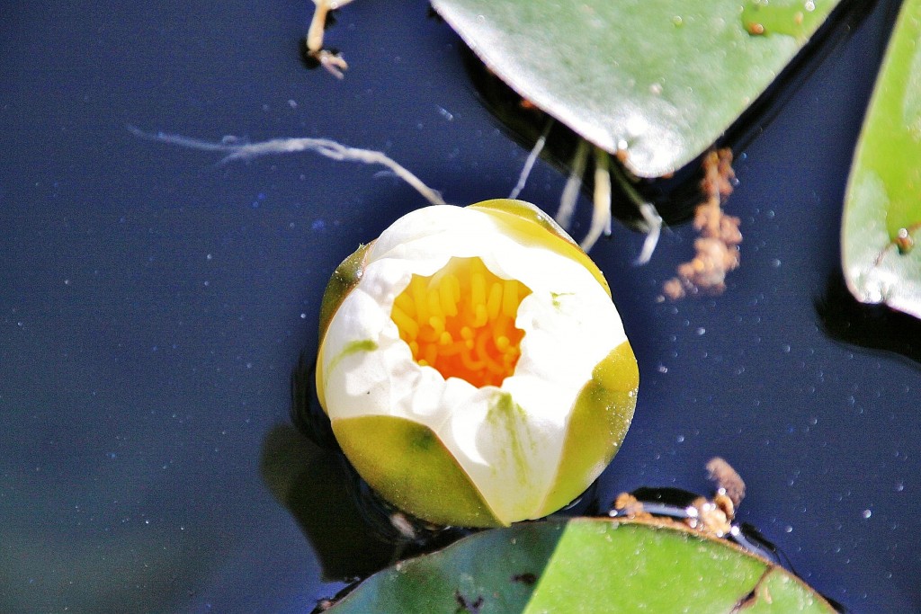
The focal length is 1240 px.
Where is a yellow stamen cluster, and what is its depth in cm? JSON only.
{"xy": [462, 322], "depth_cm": 18.4}
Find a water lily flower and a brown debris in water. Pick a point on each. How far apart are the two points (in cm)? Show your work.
Water lily flower: pixel (474, 366), depth ≈ 18.2 cm
Brown debris in water: pixel (710, 234), depth ≈ 20.3 cm
Offset across the image ≈ 4.4 cm
Depth offset = 20.3 − 18.2 = 2.1 cm
Total distance = √(offset across the image² + depth offset²) = √(4.4² + 2.1²) = 4.9 cm
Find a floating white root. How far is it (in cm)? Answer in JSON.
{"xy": [297, 146], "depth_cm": 20.6}
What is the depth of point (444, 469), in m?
0.17
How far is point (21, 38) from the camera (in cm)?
20.9
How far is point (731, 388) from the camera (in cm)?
20.0
